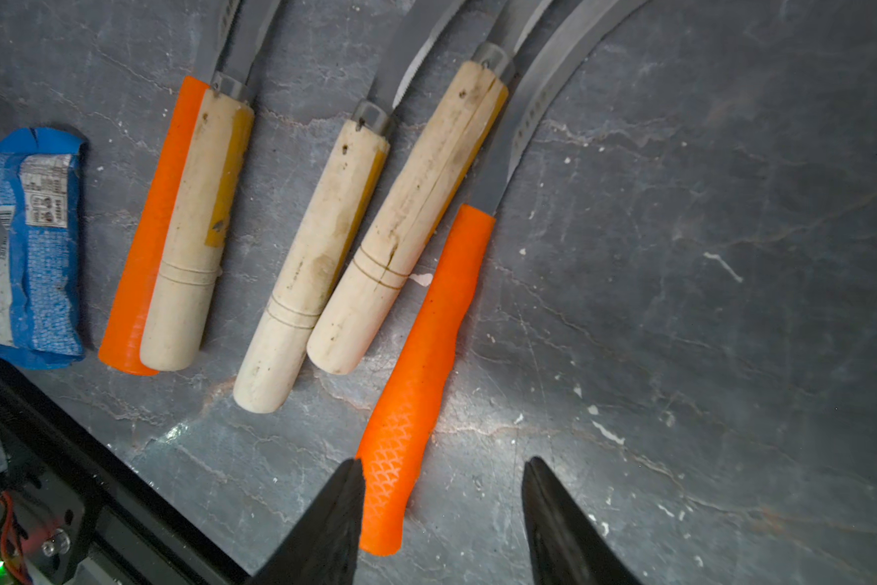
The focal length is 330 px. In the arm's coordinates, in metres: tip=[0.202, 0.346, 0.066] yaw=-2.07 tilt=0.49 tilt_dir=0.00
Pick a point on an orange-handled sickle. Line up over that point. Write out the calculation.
Orange-handled sickle: pixel (404, 418)
Where the gripper would land: (477, 404)
Error right in the image ≈ -0.027 m
Error up in the image ≈ -0.002 m
Image right, in the arm's axes = (cos(yaw), sin(yaw)) = (cos(-2.07), sin(-2.07)) = (-0.479, -0.878)
Image up, in the arm's axes = (-sin(yaw), cos(yaw)) = (0.878, -0.479)
Move = error right × image right + error up × image up = -0.027 × (-0.479, -0.878) + (-0.002) × (0.878, -0.479) = (0.011, 0.025) m
New position = tip + move = (0.202, 0.346) + (0.011, 0.025) = (0.213, 0.371) m
Distance to move = √(0.011² + 0.025²) = 0.027 m
Lined up before moving (within 0.02 m)? 0.027 ≥ 0.02, so no
